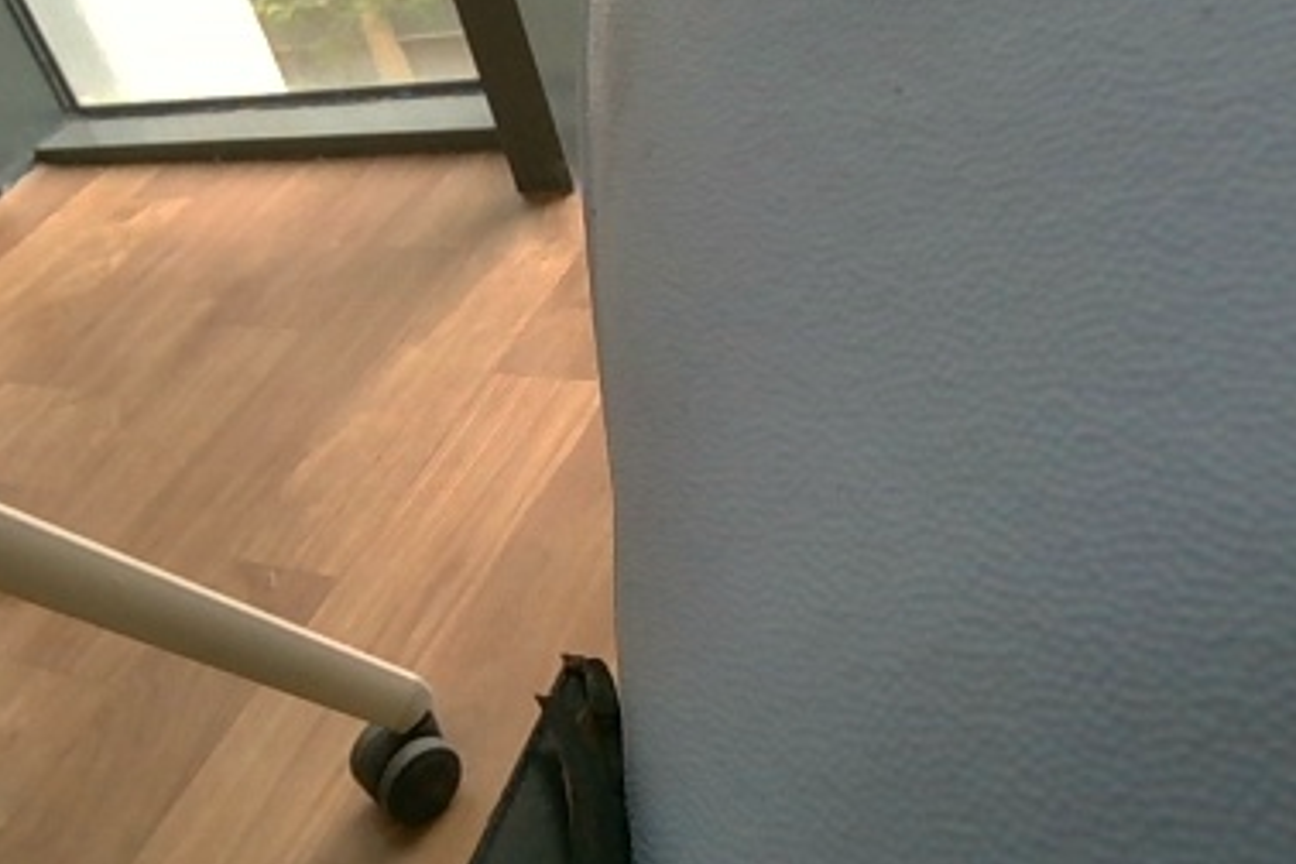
Tell me which of the grey upholstered seat located at 1098,138 and the caster sits nearer to the lens.
the grey upholstered seat
I'm about to grab the caster. How wide is it?
approx. 4.9 cm
